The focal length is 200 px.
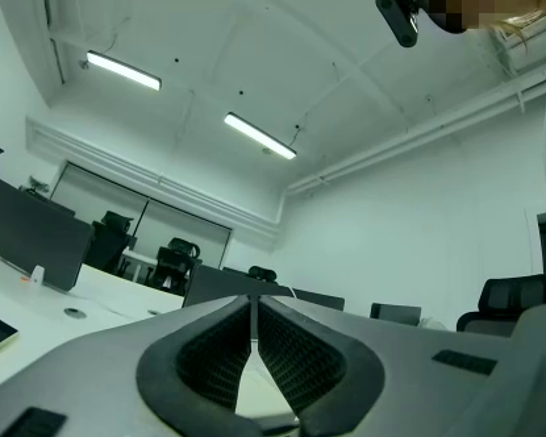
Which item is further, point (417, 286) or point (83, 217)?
point (83, 217)

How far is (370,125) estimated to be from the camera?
269.3 cm

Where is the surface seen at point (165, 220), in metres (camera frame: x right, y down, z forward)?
(-2.070, 0.065, 3.493)

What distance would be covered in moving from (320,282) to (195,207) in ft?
8.259

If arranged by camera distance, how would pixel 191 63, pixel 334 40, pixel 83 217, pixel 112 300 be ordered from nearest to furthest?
pixel 112 300
pixel 334 40
pixel 191 63
pixel 83 217

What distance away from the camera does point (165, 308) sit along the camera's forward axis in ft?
2.592

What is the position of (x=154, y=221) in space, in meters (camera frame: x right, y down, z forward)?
(-2.240, 0.094, 3.385)

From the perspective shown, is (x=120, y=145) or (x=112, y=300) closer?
(x=112, y=300)

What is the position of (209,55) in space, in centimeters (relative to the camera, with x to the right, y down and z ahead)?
(-81.2, -219.6, 208.6)

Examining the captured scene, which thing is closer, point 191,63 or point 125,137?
point 191,63

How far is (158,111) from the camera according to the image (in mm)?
3015

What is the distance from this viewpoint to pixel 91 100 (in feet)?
7.970

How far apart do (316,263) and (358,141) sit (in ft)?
6.965

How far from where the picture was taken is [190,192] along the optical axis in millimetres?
3266

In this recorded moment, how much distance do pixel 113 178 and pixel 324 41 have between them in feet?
12.891

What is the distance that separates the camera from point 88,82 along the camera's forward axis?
2310 millimetres

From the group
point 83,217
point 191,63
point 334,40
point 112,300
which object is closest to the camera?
point 112,300

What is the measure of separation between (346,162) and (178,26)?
10.129 ft

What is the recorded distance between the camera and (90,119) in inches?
95.75

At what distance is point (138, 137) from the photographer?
2923 mm

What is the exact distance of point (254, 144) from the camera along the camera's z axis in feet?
11.639

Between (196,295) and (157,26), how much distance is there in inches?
125.21

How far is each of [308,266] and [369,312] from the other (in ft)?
4.216
